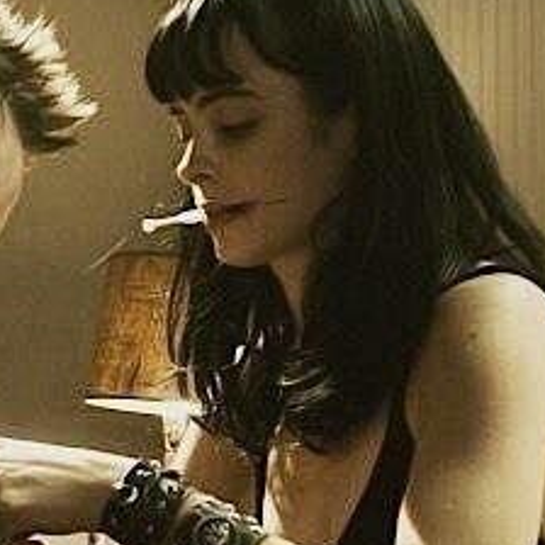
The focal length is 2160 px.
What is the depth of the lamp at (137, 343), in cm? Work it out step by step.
Opposite edges: (143, 233), (168, 454)
Physical span ≈ 37.9 cm
Apparent span = sqrt((168 - 143)^2 + (454 - 233)^2) = 222 px
Depth = focal length * physical span / apparent span = 2160 * 37.9 / 222 = 368.8 cm
